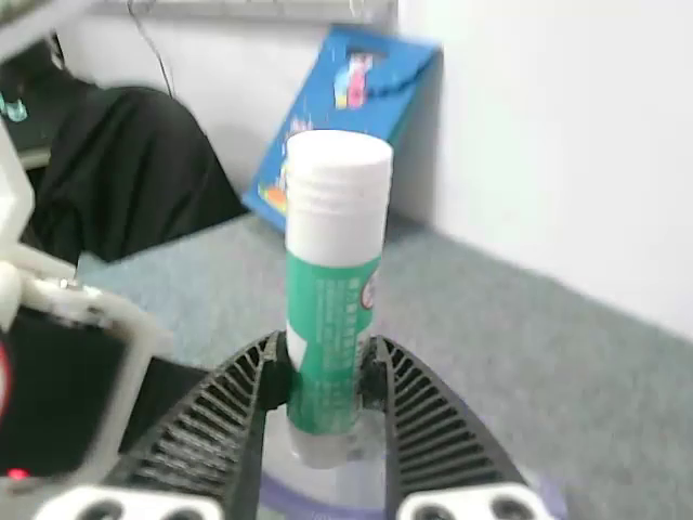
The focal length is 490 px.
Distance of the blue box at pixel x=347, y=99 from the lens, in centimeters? The blue box at pixel x=347, y=99 sits about 60.7 centimeters away.
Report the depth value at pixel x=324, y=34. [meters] That's 0.695 meters.
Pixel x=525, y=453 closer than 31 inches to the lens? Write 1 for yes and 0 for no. 1
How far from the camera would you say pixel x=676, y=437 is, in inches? About 13.8 inches from the camera.
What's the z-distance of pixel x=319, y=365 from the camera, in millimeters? About 121 millimeters from the camera.
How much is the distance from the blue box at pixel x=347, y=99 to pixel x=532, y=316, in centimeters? Estimated: 34.1 centimeters.
